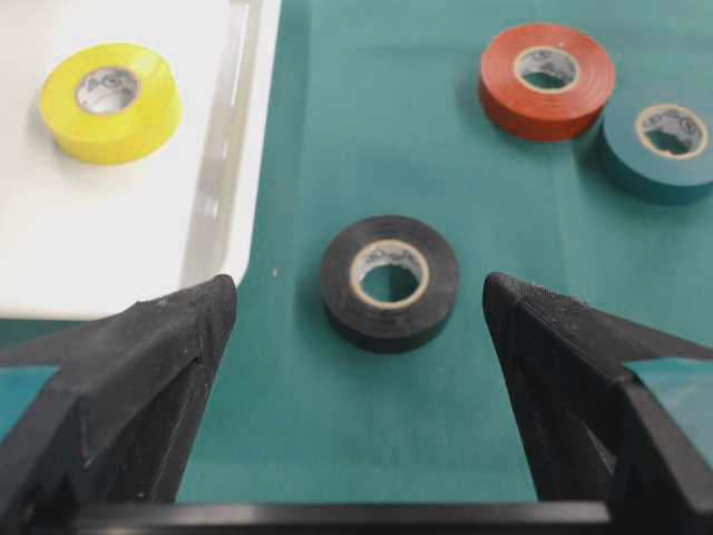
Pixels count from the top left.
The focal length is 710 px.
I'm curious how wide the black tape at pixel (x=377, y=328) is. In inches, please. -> It's about 2.5 inches across.
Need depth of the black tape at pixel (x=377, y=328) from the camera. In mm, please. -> It's about 322 millimetres away.
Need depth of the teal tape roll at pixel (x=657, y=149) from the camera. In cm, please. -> Roughly 37.0 centimetres.
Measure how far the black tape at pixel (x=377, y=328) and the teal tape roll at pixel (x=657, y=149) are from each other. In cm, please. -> About 18.0 centimetres, straight-line.
